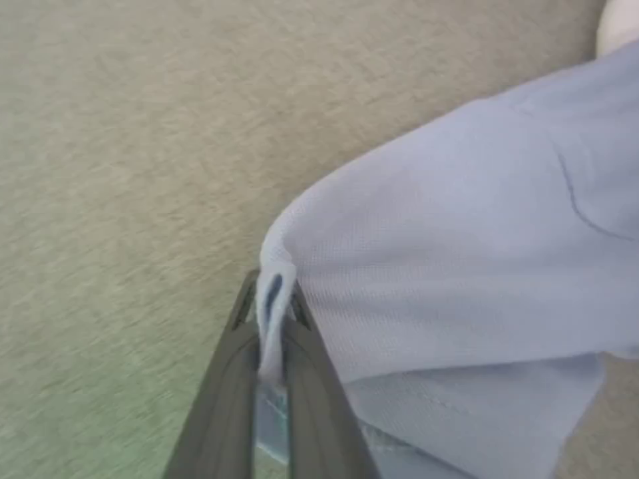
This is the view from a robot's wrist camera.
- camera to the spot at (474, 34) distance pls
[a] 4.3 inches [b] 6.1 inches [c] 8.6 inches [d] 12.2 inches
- [b]
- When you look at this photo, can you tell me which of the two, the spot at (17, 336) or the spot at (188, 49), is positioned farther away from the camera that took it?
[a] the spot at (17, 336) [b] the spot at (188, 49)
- [b]
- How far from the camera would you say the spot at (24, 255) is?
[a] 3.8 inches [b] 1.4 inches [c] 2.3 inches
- [a]
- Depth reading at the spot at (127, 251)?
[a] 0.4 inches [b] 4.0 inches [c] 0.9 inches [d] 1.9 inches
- [b]
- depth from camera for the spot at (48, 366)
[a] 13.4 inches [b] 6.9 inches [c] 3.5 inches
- [c]
